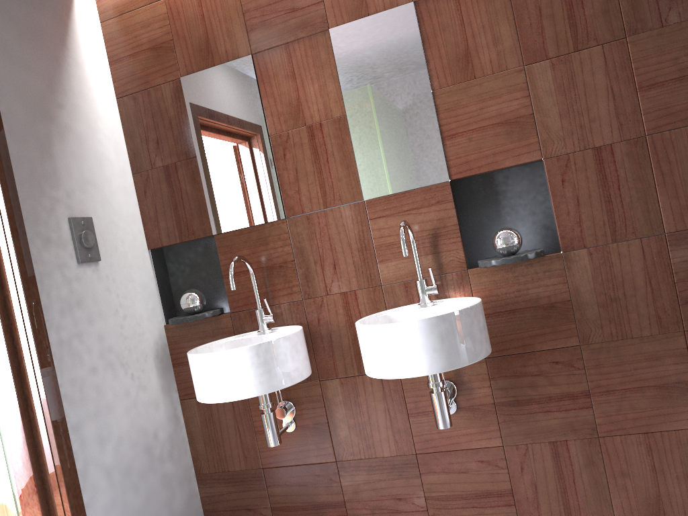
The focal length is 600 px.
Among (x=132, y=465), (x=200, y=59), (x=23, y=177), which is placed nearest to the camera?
(x=23, y=177)

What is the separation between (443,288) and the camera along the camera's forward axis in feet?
6.95

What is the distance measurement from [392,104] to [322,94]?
27cm

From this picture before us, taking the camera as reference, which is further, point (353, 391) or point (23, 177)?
point (353, 391)

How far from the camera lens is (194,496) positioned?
2444 millimetres

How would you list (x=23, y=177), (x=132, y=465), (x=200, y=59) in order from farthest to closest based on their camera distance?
1. (x=200, y=59)
2. (x=132, y=465)
3. (x=23, y=177)

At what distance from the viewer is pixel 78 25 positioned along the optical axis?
2316 mm

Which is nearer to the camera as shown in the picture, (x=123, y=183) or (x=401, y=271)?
(x=401, y=271)

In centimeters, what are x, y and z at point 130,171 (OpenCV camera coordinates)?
(-88, -36, 245)

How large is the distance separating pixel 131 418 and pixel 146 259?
638 mm

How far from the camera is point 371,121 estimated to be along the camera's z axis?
2.14 meters

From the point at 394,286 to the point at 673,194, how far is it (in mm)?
953

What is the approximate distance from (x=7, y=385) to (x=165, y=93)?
1232mm

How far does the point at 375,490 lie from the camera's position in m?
2.25

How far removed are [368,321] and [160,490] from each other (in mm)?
1044

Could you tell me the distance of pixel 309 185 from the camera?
88.0 inches

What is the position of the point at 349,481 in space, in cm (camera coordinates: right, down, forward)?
(2, 85, 228)

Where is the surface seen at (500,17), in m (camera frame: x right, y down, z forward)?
(0.52, -0.81, 2.00)

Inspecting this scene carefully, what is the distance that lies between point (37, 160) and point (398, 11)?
1.33 metres

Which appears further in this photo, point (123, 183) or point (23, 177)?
point (123, 183)

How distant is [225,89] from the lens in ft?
7.56

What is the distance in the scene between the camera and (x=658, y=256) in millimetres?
1913

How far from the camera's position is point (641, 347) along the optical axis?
1945mm
